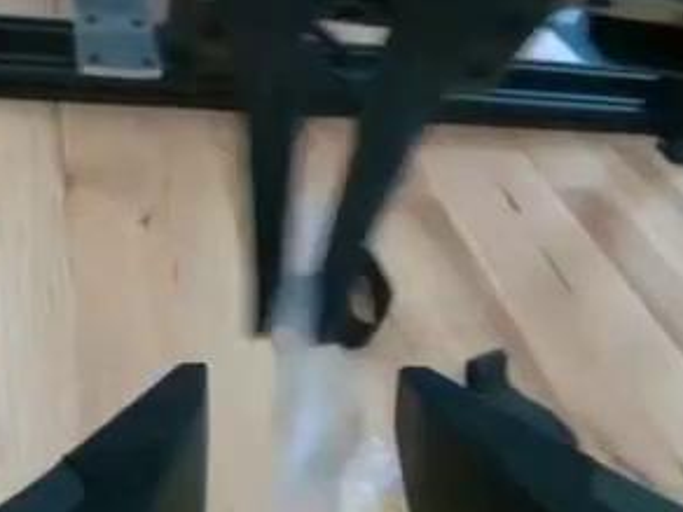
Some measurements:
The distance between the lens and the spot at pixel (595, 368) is 15.6 inches.
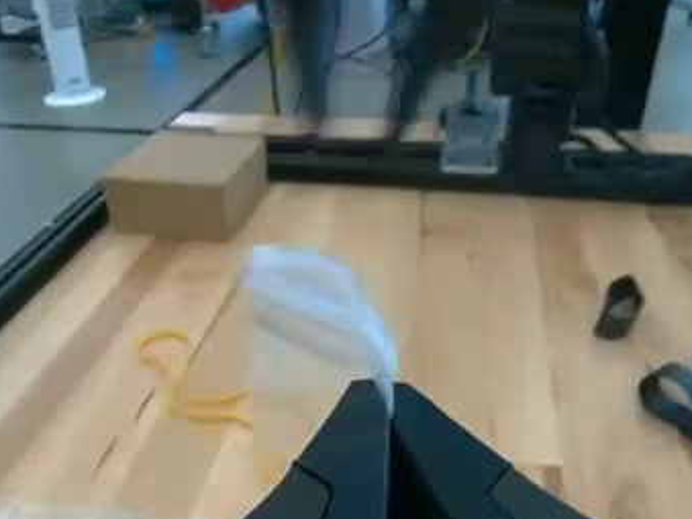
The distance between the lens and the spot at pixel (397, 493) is 3.2 inches.
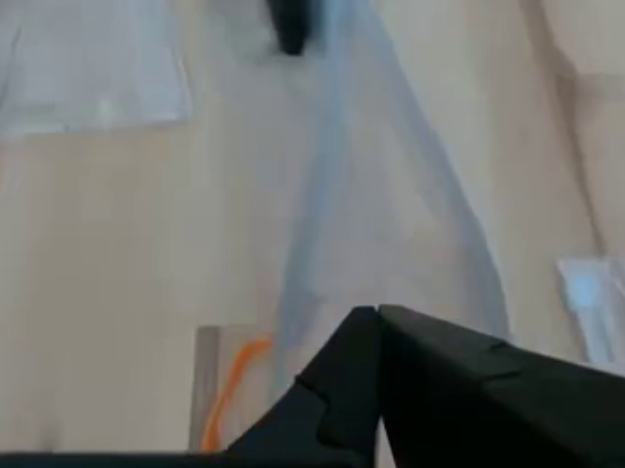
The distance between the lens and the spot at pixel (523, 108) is 11.6 inches.
